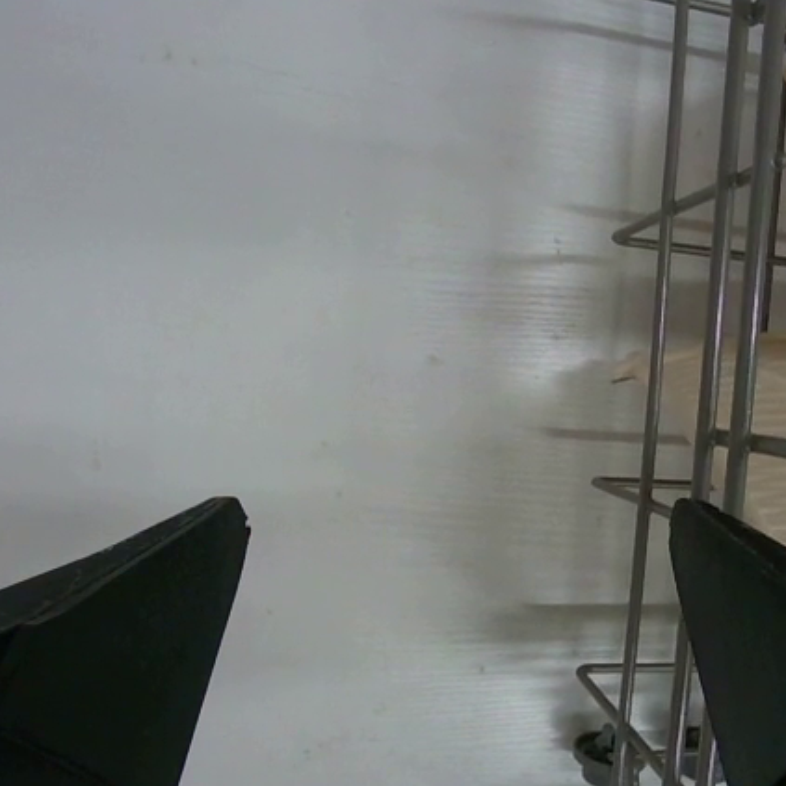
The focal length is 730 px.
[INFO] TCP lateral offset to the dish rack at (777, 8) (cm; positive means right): 8
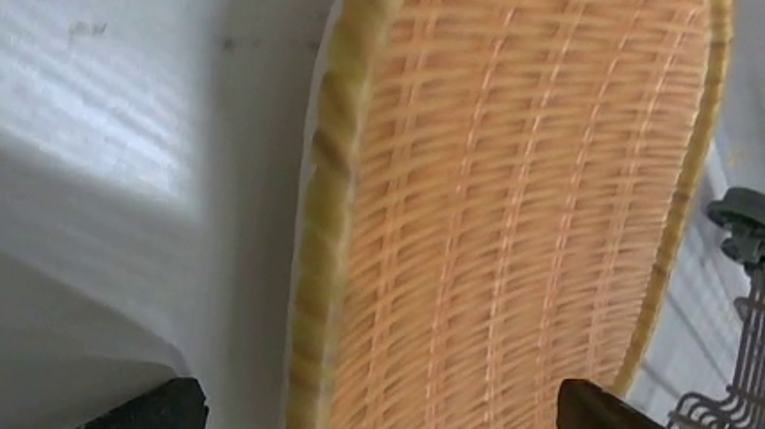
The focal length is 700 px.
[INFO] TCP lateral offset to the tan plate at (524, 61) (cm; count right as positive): 4
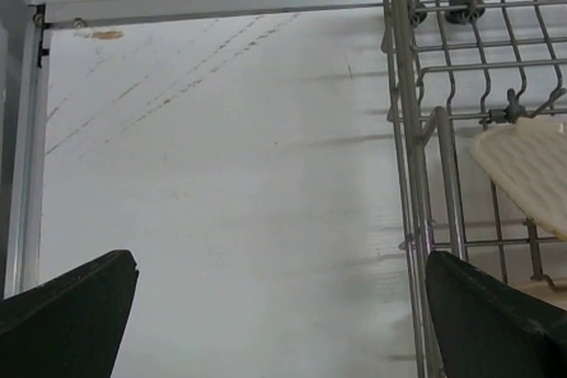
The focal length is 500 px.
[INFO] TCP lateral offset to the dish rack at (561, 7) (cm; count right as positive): 24
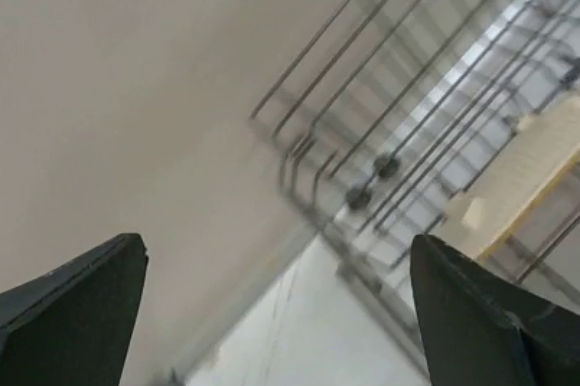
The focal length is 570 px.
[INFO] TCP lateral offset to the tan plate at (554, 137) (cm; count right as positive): 19
